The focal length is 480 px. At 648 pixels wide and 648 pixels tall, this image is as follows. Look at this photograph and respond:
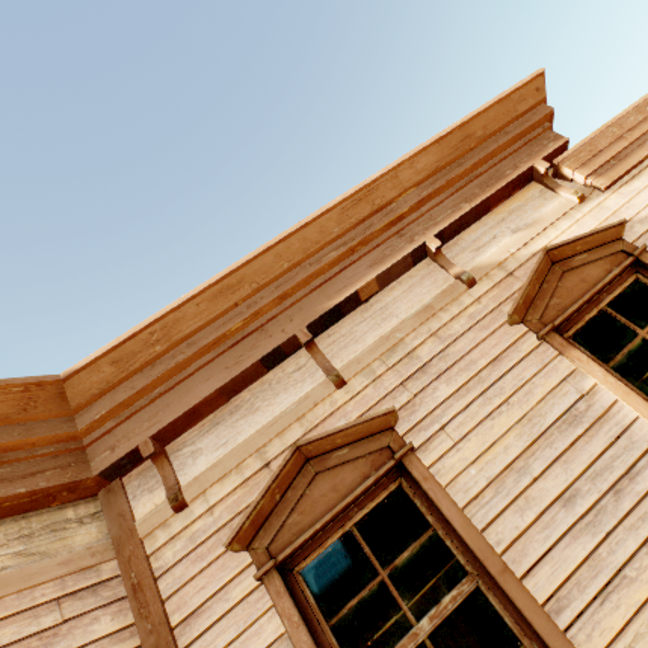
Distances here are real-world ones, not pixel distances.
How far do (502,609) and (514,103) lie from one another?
4331 mm

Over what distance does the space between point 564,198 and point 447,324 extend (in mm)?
1757

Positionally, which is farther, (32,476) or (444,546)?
(32,476)

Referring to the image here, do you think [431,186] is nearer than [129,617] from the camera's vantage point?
No

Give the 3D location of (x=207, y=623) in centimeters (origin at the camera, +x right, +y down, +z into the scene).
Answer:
(-68, 181, 329)

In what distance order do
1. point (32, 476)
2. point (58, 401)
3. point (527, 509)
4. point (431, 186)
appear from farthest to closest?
point (431, 186)
point (58, 401)
point (32, 476)
point (527, 509)

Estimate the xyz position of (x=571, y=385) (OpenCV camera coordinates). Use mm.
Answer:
(1788, 440, 3341)

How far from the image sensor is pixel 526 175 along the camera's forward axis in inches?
174

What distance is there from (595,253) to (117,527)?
14.0 ft

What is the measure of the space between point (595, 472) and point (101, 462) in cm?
346

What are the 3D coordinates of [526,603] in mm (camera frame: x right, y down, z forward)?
(1149, 1551, 2765)

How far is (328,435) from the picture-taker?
140 inches

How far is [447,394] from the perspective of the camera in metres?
3.60

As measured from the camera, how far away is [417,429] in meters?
3.53

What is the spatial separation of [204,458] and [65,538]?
970 mm

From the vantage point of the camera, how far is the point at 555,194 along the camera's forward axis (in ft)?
14.3

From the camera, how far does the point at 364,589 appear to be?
317 cm

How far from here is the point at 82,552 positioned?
363 cm

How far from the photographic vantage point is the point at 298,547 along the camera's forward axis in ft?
11.0

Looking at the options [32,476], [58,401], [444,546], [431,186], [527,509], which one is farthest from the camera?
[431,186]

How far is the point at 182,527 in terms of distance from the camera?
3.69 meters

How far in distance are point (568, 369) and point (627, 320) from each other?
69 cm
